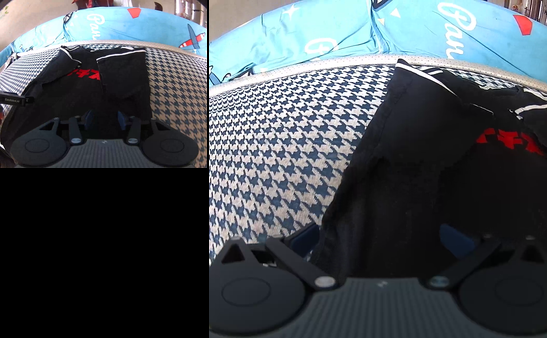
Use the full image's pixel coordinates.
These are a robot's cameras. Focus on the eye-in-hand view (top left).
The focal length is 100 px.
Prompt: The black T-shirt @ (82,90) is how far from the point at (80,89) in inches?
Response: About 0.3 in

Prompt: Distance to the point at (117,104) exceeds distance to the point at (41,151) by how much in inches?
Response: About 5.9 in

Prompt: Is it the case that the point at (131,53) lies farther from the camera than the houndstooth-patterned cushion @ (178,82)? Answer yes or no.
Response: Yes

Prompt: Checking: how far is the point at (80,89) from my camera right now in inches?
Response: About 8.9 in

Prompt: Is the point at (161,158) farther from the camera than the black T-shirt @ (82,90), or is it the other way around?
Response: The black T-shirt @ (82,90)

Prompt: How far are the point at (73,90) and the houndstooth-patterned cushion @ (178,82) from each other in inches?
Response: About 11.0 in

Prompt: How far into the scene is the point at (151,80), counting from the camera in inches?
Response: About 8.8 in

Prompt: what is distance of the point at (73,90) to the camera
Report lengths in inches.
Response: About 9.1 in

